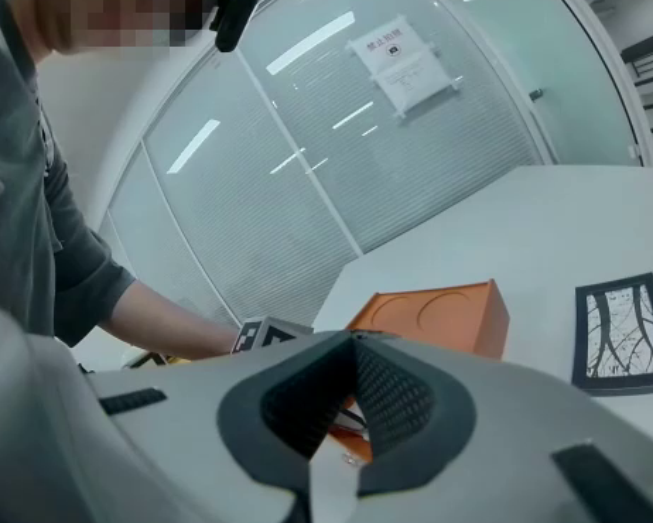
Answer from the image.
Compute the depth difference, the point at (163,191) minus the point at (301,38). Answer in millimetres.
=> 610 millimetres farther.
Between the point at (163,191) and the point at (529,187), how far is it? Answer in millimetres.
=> The distance is about 2124 millimetres.
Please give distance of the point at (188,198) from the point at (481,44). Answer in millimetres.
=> Around 1946 millimetres, point to point.
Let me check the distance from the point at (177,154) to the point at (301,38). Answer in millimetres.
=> About 1106 millimetres apart.
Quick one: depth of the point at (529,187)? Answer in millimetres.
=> About 487 millimetres.
